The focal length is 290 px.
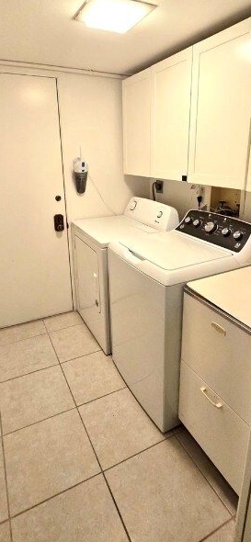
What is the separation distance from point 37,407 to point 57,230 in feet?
4.57

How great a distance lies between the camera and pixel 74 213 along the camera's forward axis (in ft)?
8.63

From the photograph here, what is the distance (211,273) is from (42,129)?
1781 millimetres

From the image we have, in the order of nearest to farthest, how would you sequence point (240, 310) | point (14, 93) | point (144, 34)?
1. point (240, 310)
2. point (144, 34)
3. point (14, 93)

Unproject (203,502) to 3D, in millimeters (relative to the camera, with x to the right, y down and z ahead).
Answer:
(345, 1014, 1405)

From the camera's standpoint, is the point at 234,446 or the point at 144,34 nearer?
the point at 234,446

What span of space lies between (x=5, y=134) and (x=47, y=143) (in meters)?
0.32

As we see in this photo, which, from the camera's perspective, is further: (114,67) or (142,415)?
(114,67)

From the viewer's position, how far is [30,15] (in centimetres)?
133

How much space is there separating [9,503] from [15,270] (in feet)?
5.26

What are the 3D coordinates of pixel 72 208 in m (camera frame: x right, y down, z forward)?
(-0.48, -0.57, 2.60)

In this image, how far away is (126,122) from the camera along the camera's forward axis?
2.39 metres

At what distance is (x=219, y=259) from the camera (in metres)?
1.53

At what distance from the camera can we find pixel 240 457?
123 centimetres

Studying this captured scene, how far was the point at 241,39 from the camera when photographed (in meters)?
1.26

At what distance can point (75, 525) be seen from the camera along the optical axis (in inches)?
52.9

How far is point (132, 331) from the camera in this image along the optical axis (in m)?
1.77

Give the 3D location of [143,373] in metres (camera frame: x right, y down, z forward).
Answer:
(0.10, 0.57, 1.74)

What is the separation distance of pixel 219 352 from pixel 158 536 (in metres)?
0.78

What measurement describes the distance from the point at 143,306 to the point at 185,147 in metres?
1.02

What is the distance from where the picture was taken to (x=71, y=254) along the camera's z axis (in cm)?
273

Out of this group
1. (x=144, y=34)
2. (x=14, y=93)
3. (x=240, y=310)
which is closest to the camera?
(x=240, y=310)

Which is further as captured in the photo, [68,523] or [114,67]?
[114,67]
